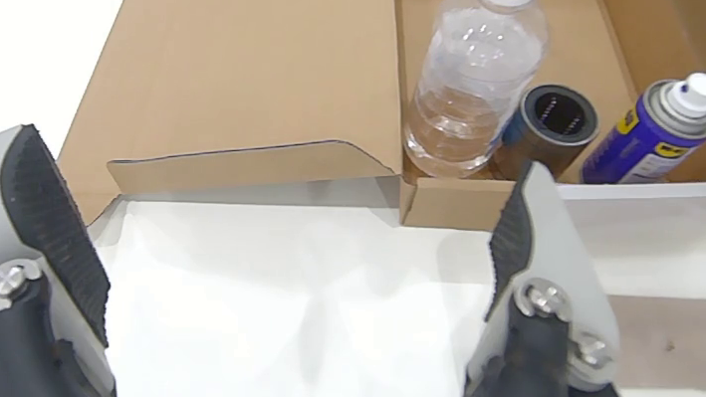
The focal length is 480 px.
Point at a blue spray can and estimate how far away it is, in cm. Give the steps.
Position in the image: (652, 134)
Edges: (629, 110), (680, 165)
Apparent size = sqrt((680 - 629)^2 + (165 - 110)^2) = 75 px
True size: about 4.7 cm
Depth = focal length * true size / apparent size = 480 * 4.7 / 75 = 30.1 cm
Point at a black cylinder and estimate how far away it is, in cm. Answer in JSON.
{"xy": [557, 118], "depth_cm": 32.2}
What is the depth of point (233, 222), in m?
0.355
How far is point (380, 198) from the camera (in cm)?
35.9
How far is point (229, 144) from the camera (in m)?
0.349
